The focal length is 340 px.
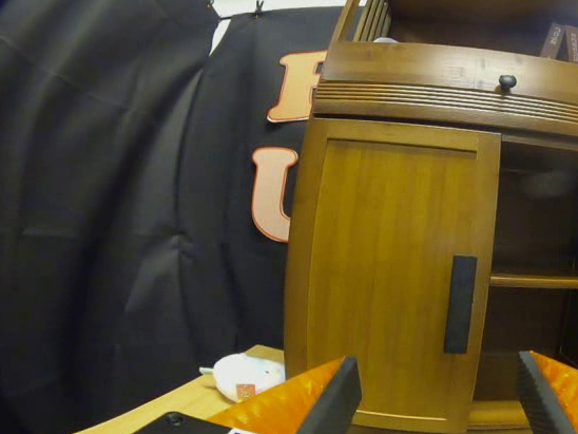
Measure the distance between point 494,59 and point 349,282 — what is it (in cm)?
42.9

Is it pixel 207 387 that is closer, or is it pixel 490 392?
pixel 490 392

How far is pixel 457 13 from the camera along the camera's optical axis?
0.71m

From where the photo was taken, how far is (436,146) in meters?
0.41

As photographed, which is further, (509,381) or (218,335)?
(218,335)

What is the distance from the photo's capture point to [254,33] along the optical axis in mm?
1175

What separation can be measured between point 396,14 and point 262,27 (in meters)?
0.58

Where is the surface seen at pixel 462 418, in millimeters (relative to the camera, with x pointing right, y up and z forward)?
(220, -359, 382)

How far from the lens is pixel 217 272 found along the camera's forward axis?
1.16 m

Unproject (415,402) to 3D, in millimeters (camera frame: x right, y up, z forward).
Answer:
(154, -320, 413)

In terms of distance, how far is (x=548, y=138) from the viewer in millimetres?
346

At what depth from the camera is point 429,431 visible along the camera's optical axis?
40.3cm

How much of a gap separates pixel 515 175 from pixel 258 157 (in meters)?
0.77

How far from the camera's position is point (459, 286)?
378 mm

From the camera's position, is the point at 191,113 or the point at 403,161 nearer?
the point at 403,161

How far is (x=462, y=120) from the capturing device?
1.283ft

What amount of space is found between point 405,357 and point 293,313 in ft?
0.57

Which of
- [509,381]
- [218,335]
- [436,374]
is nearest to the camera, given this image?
[436,374]

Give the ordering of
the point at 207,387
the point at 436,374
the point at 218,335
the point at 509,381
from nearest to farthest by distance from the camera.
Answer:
the point at 436,374, the point at 509,381, the point at 207,387, the point at 218,335

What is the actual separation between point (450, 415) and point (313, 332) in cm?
25.5

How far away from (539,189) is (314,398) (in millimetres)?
750

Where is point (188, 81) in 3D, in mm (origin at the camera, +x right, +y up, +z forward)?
(-423, 530, 1136)

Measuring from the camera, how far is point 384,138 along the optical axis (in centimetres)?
43.5
